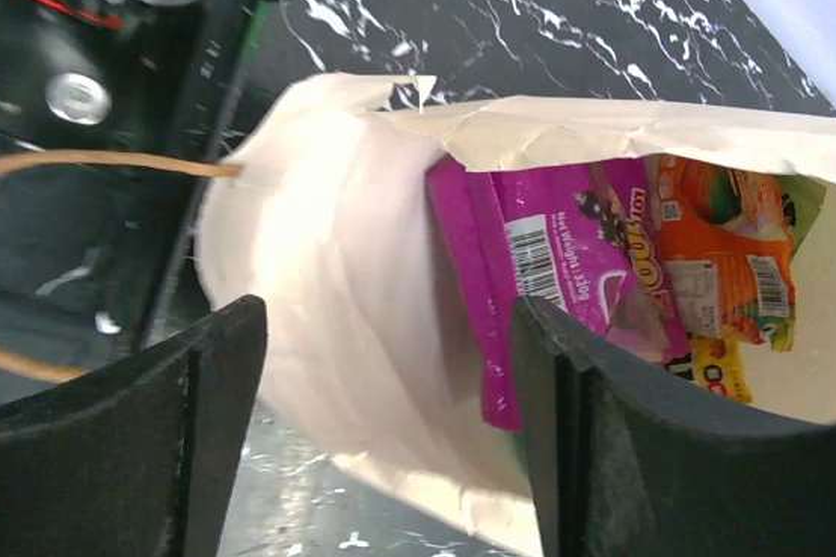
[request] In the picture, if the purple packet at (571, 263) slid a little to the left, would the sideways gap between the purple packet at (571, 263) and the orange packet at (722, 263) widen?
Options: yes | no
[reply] yes
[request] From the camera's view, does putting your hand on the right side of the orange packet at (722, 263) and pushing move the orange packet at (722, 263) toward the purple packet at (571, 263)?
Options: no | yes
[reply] yes
